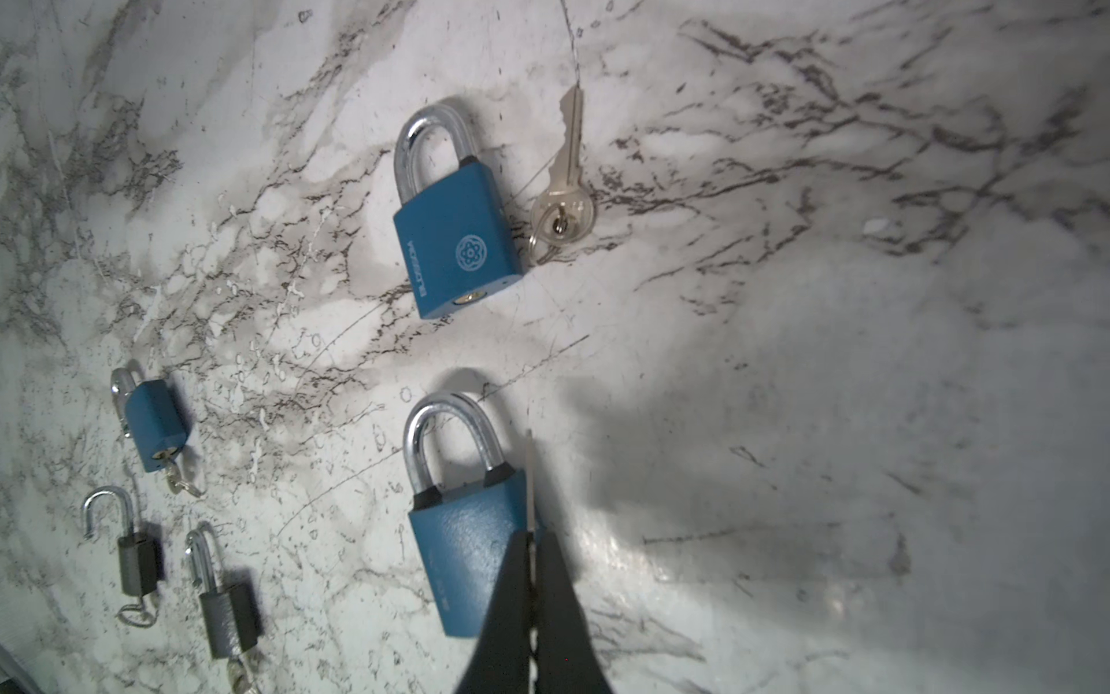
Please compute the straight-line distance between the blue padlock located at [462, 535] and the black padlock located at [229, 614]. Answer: About 16 centimeters
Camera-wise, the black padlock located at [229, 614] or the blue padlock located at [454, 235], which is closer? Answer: The blue padlock
